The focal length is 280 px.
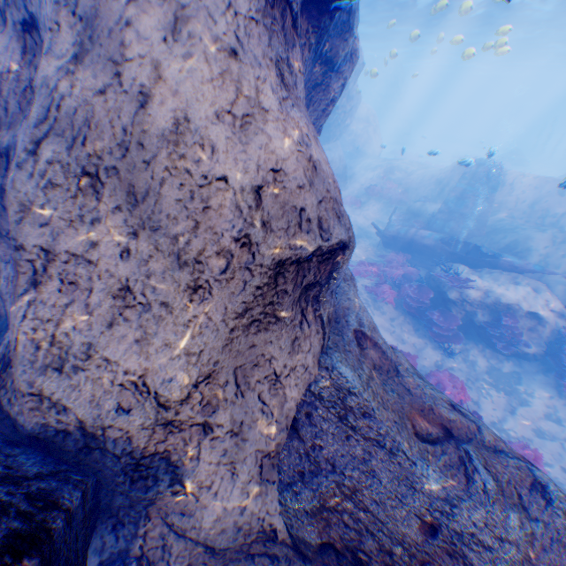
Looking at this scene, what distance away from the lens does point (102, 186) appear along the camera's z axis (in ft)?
8.86

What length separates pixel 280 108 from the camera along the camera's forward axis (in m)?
3.15

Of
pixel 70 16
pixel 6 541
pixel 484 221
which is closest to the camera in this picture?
pixel 6 541

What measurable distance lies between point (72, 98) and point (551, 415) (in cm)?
1378

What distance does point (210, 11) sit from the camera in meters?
2.65

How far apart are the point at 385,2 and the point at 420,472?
1205 inches

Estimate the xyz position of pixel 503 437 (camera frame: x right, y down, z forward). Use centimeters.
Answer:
(644, 450, 826)

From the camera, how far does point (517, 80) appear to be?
77.1 metres

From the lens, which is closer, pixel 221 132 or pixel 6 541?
pixel 6 541

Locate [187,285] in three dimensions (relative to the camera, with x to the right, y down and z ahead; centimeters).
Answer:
(-97, 2, 287)

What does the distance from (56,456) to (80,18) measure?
14.3 ft

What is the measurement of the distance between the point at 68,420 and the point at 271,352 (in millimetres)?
2182

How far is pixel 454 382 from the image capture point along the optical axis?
9336 millimetres

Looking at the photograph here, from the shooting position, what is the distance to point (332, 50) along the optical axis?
5875 millimetres

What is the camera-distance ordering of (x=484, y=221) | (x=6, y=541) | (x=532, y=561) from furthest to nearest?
1. (x=484, y=221)
2. (x=532, y=561)
3. (x=6, y=541)

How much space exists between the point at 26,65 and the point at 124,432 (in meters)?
4.80

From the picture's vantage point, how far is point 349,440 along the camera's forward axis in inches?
134

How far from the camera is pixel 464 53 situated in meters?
15.2

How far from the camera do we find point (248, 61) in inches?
113

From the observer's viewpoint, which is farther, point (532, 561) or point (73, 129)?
point (532, 561)

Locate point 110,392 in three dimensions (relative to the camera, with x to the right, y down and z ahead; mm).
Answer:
(-1727, 1097, 2842)

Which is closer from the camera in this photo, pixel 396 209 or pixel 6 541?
pixel 6 541

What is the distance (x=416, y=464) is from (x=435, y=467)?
8.4 inches
